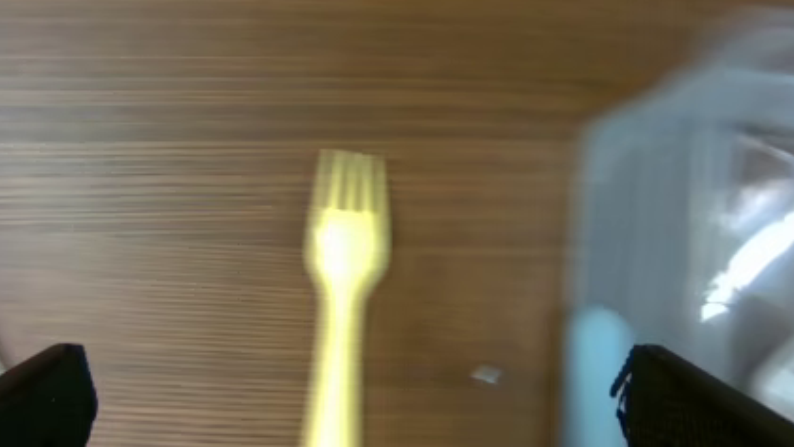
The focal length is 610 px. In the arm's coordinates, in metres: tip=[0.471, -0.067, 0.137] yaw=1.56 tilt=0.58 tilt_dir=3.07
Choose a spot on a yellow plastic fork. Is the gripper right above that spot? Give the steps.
Yellow plastic fork: pixel (347, 215)
Going straight down, the gripper lands at: (345, 287)
Error right in the picture: about 0.001 m
Error up in the picture: about 0.028 m
Picture right, in the arm's axes = (cos(yaw), sin(yaw)) = (cos(1.56), sin(1.56)) = (0.011, 1.000)
Picture up, in the arm's axes = (-sin(yaw), cos(yaw)) = (-1.000, 0.011)
Move = error right * picture right + error up * picture up = 0.001 * (0.011, 1.000) + 0.028 * (-1.000, 0.011) = (-0.028, 0.001) m
New position = tip + move = (0.471, -0.067) + (-0.028, 0.001) = (0.443, -0.066) m
Length of the move = sqrt((-0.028)^2 + 0.001^2) = 0.028 m
Lined up (within 0.02 m)? 0.028 >= 0.02, so no
